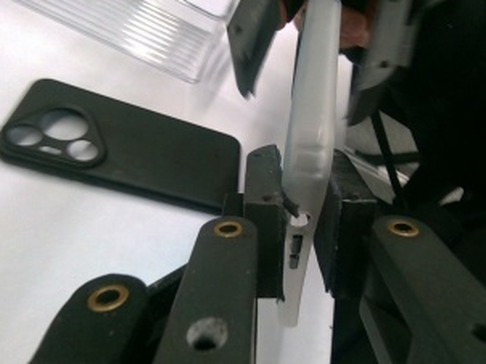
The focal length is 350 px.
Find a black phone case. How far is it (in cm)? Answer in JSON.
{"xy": [153, 157], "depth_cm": 25.4}
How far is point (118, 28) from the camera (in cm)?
32.9
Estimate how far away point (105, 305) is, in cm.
5.7
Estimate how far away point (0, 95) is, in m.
0.242
